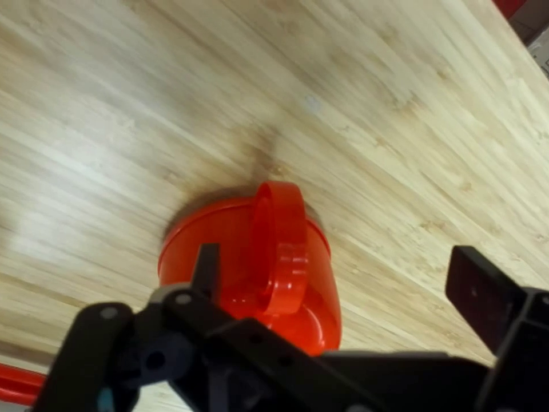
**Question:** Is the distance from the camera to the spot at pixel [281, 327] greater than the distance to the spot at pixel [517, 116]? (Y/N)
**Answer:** N.

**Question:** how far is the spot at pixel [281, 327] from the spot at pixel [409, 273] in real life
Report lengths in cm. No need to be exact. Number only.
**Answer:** 15

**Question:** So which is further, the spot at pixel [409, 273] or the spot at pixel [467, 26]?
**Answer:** spot at pixel [409, 273]

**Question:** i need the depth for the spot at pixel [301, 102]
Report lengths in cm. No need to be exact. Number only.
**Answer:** 21

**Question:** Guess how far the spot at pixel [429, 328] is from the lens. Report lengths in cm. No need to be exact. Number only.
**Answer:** 38

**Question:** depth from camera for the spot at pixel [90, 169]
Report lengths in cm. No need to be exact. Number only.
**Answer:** 22

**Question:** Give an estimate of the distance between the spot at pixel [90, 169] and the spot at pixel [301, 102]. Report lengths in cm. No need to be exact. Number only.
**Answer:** 12

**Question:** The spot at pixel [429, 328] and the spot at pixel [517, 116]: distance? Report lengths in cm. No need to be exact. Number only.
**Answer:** 21

